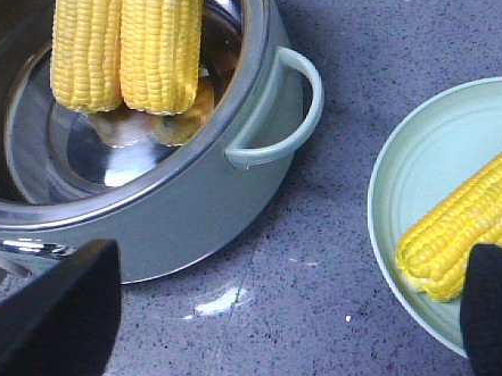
If the gripper sweeps from the far right of the camera view to the far left, does it pass the corn before or after passing its current position?

Before

If an object sitting exactly at the photo's centre swapped places with the corn, which way would the corn move, right or left?

Left

With the gripper at the image centre, which of its sides is more likely to bump the pot at <38, 177>, left or right?

Left

